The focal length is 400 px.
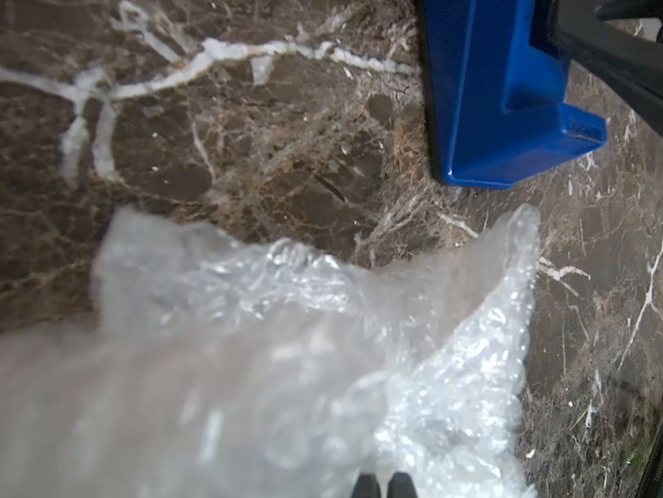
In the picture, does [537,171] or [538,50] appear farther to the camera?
[537,171]

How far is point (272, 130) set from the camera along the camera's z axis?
16.1 cm

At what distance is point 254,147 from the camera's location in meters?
0.157

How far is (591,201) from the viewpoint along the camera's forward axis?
305 millimetres

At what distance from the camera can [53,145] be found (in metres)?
0.125

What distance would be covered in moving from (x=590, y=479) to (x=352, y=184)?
27.3cm

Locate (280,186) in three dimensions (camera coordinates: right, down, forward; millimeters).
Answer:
(-18, -22, 161)

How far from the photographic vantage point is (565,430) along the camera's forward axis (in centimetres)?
25.6

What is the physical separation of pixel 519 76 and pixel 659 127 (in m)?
0.069

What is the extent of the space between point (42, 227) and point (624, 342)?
0.395m

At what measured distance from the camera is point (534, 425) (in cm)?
23.6

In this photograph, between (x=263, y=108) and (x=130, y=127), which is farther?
(x=263, y=108)

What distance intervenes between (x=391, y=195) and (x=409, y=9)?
94 mm

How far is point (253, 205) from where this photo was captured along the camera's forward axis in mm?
154

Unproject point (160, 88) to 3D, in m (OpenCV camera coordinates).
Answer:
(-0.054, -0.049, 0.142)

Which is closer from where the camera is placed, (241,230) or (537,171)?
(241,230)

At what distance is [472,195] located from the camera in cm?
22.3
